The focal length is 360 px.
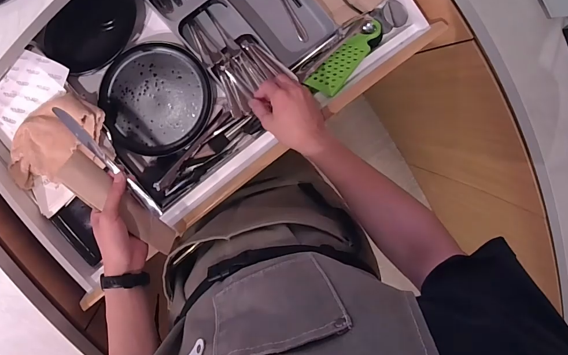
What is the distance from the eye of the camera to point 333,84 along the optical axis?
24.17 inches

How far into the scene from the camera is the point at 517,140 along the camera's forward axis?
641 mm

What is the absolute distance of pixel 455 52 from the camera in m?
0.649

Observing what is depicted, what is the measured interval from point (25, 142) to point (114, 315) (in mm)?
410

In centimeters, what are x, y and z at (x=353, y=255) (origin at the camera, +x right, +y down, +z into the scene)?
(8.7, 9.4, 42.8)

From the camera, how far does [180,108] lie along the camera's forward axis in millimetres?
638

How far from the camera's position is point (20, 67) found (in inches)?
21.27

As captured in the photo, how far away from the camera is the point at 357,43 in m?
0.642

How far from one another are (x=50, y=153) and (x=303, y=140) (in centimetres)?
48.8

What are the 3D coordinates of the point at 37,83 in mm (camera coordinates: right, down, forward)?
(-473, -205, 563)

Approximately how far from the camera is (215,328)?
30.6cm

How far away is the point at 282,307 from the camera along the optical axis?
28.9 cm

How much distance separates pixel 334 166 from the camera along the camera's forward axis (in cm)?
49.3

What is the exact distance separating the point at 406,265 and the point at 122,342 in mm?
372

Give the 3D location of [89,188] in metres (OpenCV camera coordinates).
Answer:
(-0.264, 0.010, 0.436)
